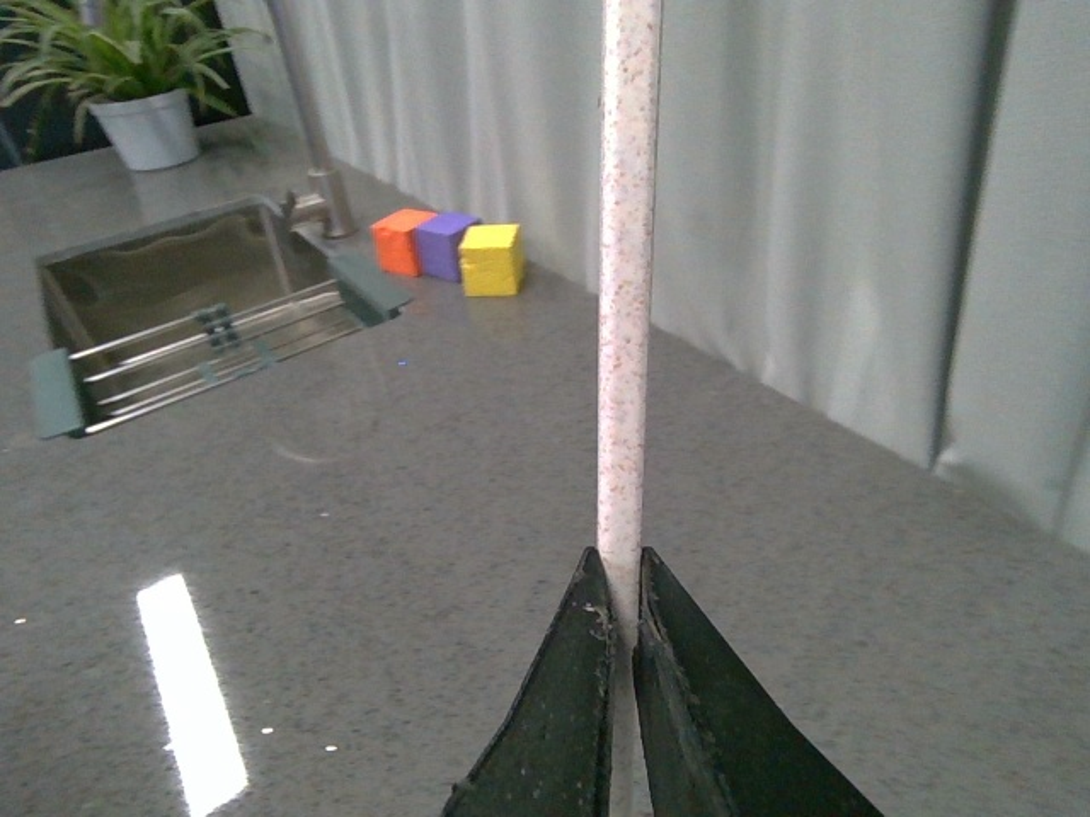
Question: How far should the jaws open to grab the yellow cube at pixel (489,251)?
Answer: 7.2 cm.

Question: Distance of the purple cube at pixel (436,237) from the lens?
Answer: 81.3 cm.

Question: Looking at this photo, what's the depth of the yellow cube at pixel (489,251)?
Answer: 76.3 cm.

